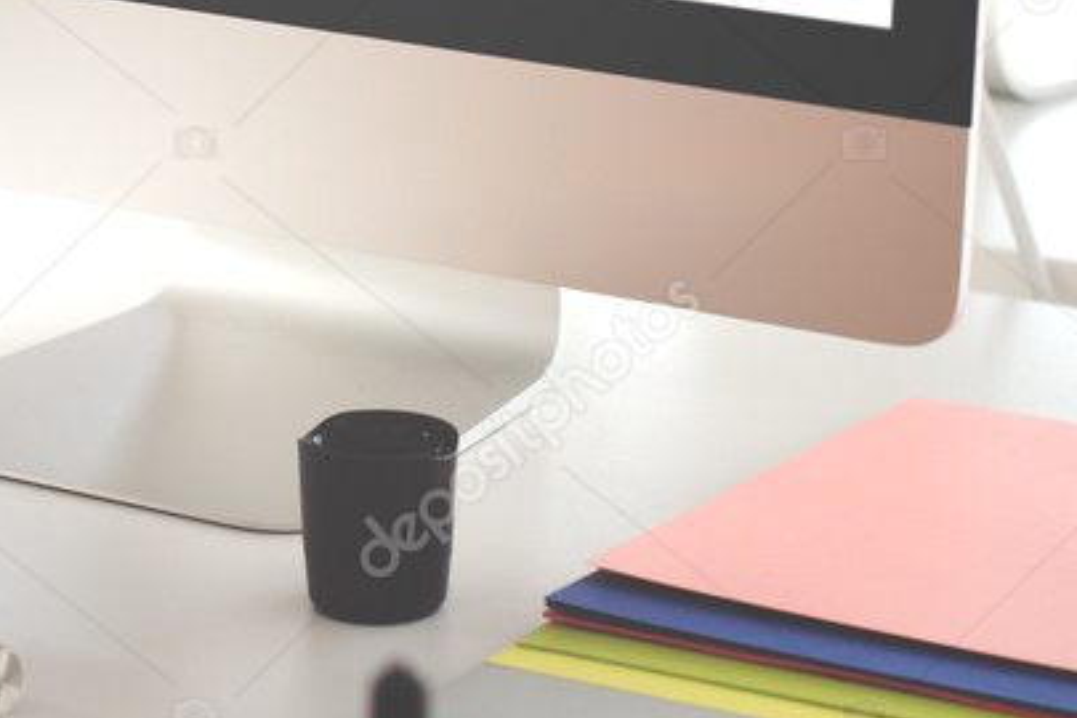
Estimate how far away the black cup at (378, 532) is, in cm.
201.6
